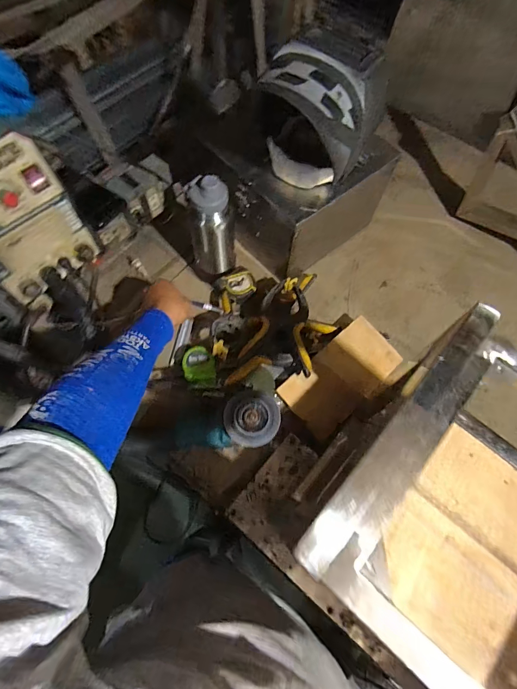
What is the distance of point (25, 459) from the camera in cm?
27.1

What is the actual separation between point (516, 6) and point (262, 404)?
1593mm

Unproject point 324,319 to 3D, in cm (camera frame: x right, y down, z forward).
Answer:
(15.0, -5.6, 79.6)

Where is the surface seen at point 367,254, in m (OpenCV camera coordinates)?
(0.271, -0.224, 0.875)

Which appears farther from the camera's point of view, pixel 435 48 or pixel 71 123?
pixel 435 48

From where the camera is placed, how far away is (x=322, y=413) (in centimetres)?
69.6

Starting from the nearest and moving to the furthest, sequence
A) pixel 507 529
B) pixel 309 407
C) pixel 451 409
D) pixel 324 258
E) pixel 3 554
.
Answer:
pixel 3 554, pixel 451 409, pixel 507 529, pixel 309 407, pixel 324 258

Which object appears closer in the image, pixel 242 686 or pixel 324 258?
pixel 242 686

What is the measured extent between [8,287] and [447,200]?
1.053 m

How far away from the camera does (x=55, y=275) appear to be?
592 mm

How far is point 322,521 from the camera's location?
10.85 inches

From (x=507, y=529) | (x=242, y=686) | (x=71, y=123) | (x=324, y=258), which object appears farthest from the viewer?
(x=71, y=123)

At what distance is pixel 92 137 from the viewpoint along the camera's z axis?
1.334 m

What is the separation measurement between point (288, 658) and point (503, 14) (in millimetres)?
1865

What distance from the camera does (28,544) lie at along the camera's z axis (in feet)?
0.725

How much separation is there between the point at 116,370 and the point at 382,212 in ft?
2.604

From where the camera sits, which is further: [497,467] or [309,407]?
[309,407]

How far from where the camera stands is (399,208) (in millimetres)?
915

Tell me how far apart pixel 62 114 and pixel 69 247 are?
100.9 centimetres

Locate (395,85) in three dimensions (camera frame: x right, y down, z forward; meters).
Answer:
(0.626, -1.179, 1.600)

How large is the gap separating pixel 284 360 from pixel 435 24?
1.569 m

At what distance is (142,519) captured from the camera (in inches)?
50.49

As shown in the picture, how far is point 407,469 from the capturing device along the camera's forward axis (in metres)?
0.314
